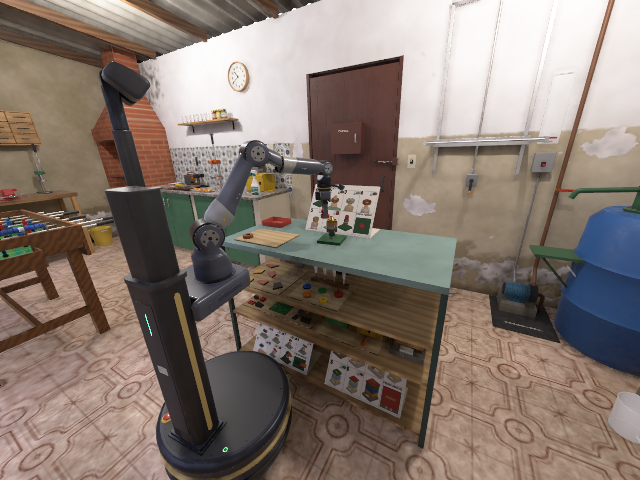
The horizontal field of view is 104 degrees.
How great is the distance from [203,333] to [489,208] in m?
2.570

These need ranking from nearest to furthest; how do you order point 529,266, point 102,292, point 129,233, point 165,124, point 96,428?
point 129,233 → point 96,428 → point 529,266 → point 102,292 → point 165,124

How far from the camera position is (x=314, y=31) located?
2398 millimetres

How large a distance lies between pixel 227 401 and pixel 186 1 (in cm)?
353.4

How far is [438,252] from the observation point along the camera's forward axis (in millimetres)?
1189

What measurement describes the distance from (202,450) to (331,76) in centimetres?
286.9

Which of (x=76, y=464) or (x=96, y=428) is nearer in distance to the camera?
(x=76, y=464)

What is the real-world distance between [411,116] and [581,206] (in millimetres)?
1451

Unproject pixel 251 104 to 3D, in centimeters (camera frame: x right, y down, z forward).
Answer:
(-81.2, -160.6, 299.3)

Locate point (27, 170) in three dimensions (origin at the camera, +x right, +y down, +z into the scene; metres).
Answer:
(-3.949, -0.938, 3.410)

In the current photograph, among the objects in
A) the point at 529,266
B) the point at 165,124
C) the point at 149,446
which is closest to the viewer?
the point at 149,446

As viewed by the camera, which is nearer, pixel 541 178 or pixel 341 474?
pixel 341 474

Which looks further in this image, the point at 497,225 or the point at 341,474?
the point at 497,225

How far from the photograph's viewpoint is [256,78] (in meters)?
2.854

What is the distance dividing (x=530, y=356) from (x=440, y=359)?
59.7 centimetres

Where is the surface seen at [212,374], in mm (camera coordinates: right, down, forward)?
(-556, 695, 1306)

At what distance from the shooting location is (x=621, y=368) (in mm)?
1519

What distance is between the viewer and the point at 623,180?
1726 millimetres

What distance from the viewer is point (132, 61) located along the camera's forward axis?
366.5 centimetres

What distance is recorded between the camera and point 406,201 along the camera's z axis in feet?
8.105

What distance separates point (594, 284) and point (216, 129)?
398.5cm

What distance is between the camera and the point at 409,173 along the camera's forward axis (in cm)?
237.8

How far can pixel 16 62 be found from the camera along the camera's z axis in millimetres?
3203
